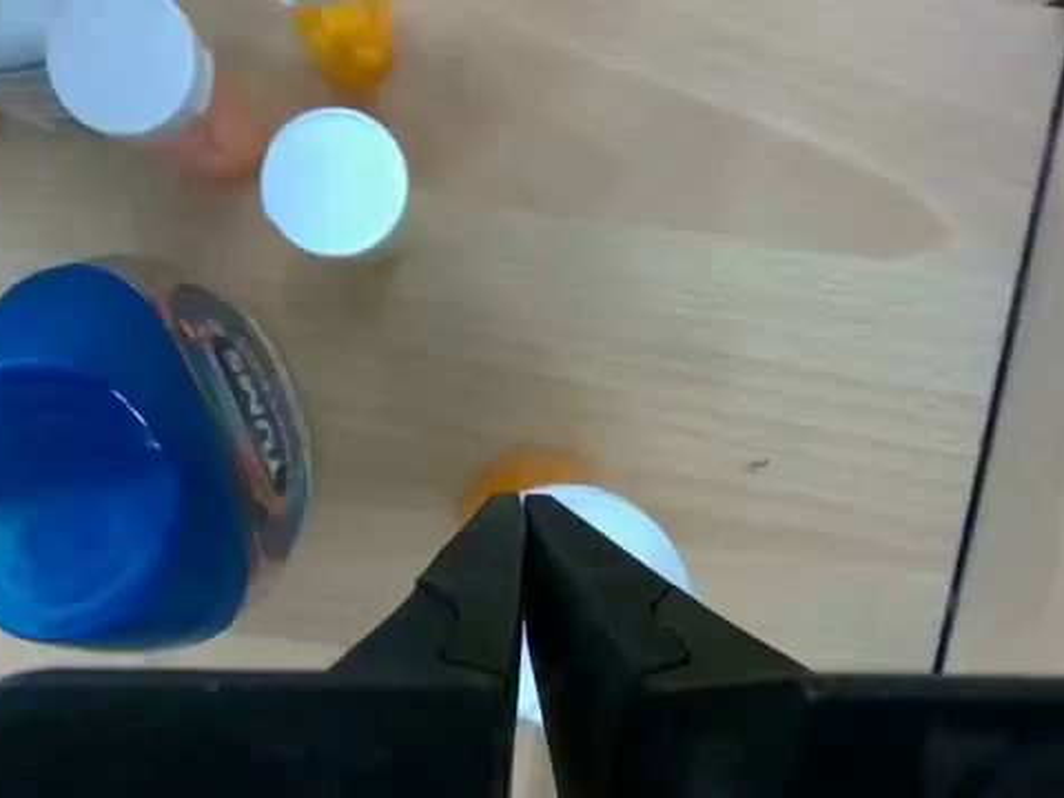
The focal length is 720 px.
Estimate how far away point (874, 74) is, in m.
0.188
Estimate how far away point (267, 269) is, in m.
0.193
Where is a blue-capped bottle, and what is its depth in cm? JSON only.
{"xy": [89, 475], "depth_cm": 10.2}
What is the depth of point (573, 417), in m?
0.202
